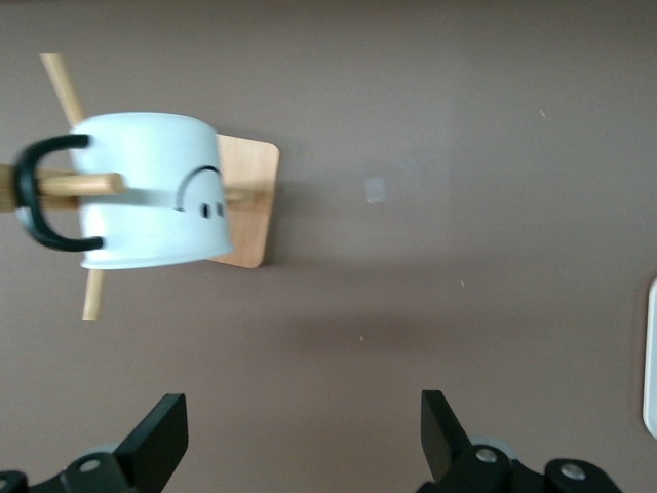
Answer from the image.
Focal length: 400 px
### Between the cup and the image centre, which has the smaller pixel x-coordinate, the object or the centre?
the object

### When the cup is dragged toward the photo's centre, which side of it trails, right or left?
left

